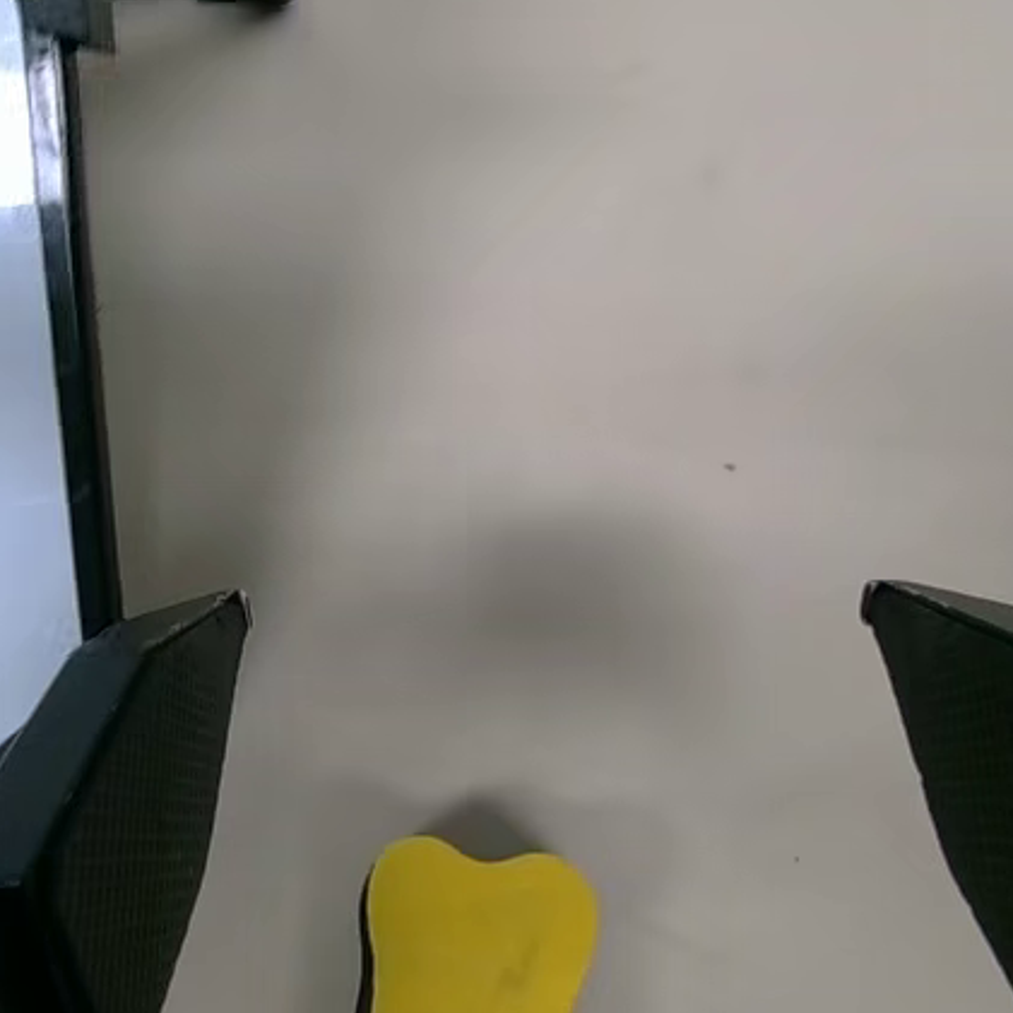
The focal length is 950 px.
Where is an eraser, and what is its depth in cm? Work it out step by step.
Pixel: (477, 973)
Endpoints: (361, 972), (579, 997)
Size in the image = √((579 − 361)² + (997 − 972)²) = 219 px
Real size ≈ 3.3 cm
Distance from the camera = focal length × real size / size in the image = 950 × 3.3 / 219 = 14.3 cm
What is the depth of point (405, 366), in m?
0.16
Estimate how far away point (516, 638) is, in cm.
16.4
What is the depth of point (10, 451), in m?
0.13
